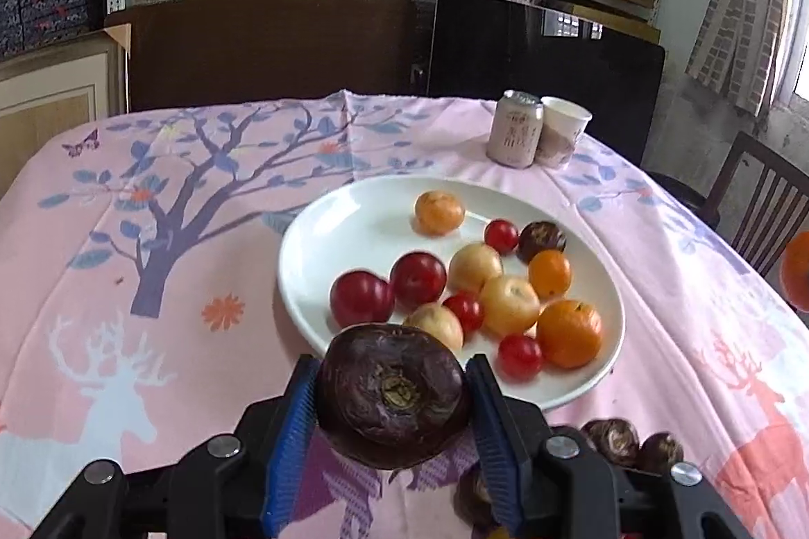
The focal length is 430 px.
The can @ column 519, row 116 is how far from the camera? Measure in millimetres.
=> 492 millimetres
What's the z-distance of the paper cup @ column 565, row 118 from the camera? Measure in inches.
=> 20 inches
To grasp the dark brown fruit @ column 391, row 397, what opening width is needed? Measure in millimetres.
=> 39 millimetres
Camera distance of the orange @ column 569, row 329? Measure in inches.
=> 10 inches
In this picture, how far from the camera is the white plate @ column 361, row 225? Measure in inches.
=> 14 inches
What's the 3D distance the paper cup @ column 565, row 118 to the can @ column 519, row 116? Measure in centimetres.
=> 7 centimetres
